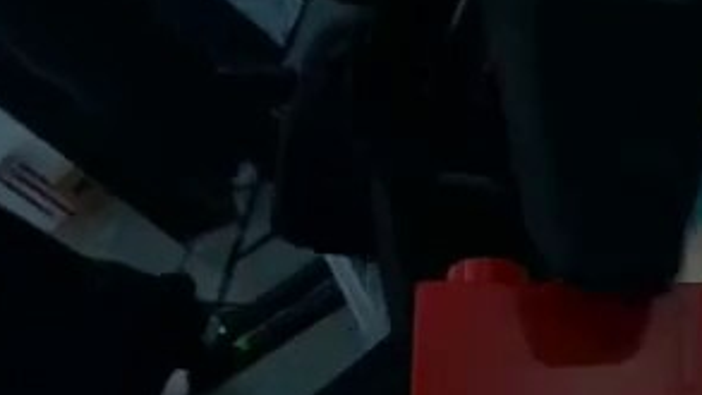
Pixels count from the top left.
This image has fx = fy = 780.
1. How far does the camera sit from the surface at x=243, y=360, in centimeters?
~83.0 centimeters
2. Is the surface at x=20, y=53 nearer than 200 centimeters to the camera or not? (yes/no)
No
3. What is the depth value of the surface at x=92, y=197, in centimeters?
~446.8 centimeters
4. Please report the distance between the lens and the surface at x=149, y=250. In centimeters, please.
~414.5 centimeters
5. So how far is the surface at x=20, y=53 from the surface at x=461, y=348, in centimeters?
~374.3 centimeters
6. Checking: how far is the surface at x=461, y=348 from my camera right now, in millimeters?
~78 millimeters
